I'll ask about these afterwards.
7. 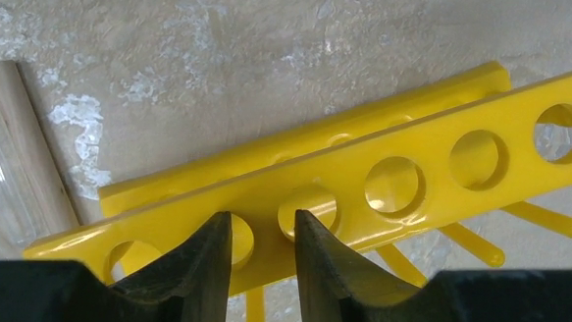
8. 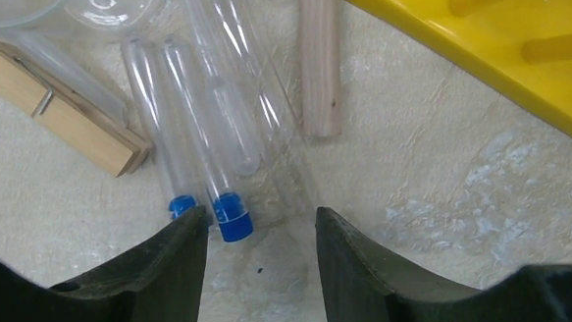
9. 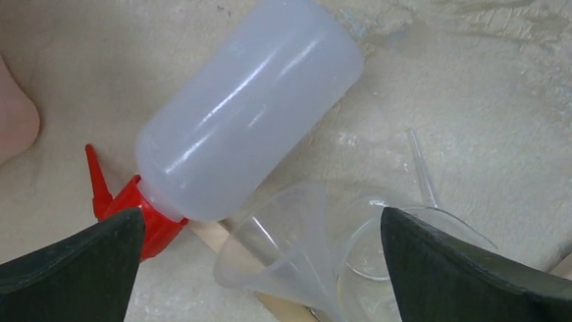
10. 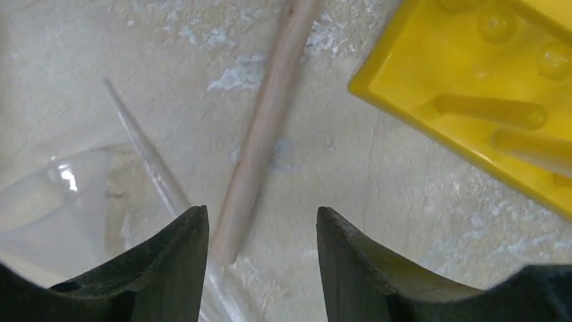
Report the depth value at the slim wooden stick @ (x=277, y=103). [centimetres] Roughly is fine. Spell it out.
twenty-one centimetres
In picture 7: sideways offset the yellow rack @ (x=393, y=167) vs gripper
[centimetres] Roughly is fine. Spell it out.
five centimetres to the right
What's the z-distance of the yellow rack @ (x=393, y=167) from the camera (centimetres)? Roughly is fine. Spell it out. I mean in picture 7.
sixteen centimetres
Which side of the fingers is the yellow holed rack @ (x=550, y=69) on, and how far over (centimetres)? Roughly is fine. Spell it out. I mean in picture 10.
thirteen centimetres to the right
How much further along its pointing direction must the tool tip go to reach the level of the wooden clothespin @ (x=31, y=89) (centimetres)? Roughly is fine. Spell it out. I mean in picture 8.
four centimetres
